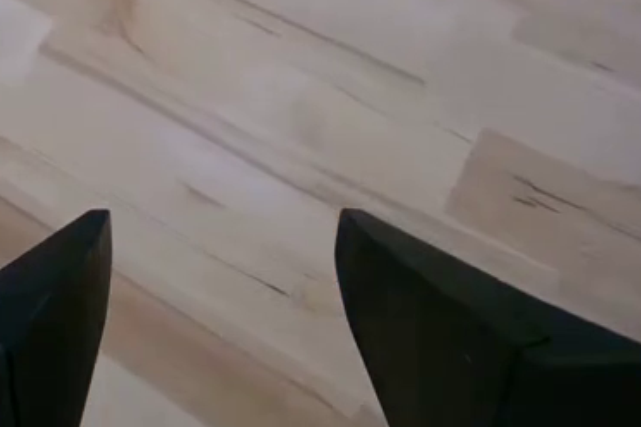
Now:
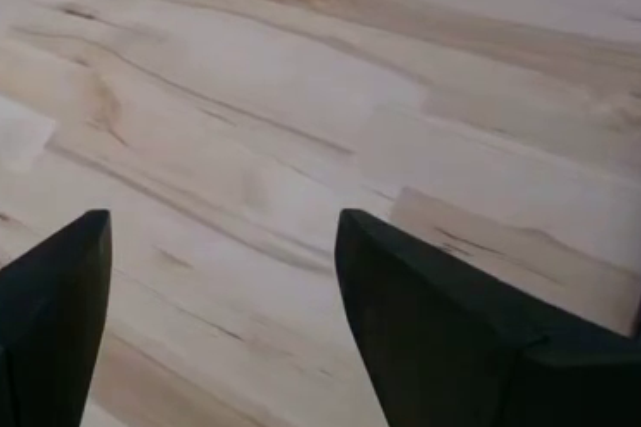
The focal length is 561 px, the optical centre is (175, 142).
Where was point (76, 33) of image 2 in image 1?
out of view
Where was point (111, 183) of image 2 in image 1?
[124, 101]
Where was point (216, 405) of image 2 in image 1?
[254, 366]
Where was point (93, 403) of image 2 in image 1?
[108, 358]
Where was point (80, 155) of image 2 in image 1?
[85, 64]
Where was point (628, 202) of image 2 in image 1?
out of view
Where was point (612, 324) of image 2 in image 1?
out of view
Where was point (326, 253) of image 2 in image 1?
[388, 201]
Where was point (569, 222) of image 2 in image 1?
out of view
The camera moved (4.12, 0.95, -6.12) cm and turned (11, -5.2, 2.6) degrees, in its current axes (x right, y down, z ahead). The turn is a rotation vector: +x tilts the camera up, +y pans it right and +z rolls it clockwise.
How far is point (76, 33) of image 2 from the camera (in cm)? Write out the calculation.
Same point in image 1: out of view, so can't triangulate
Estimated depth ≈ 41.0 cm
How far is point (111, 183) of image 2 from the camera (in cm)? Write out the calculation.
Same point in image 1: (124, 101)
Lens distortion: small
With the camera's turn undone = (124, 101) rotated by (-11, 5.2, -2.6) degrees = (176, 210)
Disparity in x = 176 − 111 = 65 px
Pixels from centre = 176 − 175 = 1 px
Depth = (focal length × move right − pixels from centre × move ahead) / disparity = (561 × 4.12 − 1 × (-6.12)) / 65 = (2311.32 − (-6.12)) / 65 = 2317.44 / 65 = 35.7 cm
